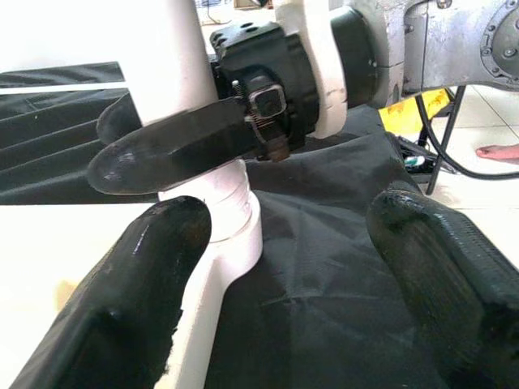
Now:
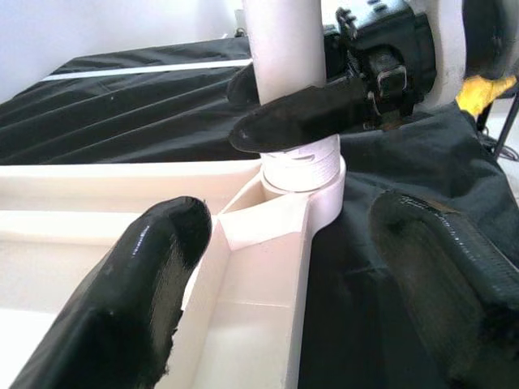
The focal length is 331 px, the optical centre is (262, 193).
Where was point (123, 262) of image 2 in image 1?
on the gripper
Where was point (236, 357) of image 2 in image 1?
out of view
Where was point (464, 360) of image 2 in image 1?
on the gripper
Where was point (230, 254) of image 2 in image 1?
hidden
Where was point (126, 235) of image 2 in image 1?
on the gripper
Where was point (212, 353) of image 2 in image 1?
out of view
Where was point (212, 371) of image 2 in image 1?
out of view
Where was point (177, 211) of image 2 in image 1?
on the gripper
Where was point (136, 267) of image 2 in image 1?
on the gripper
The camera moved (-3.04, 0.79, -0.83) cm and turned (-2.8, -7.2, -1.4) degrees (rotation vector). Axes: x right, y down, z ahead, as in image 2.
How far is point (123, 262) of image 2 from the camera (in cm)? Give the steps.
Match in image 1: it moves with the camera, so can't triangulate
Depth ≈ 6.3 cm
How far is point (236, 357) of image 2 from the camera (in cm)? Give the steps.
Match in image 1: out of view, so can't triangulate
Depth ≈ 18.0 cm
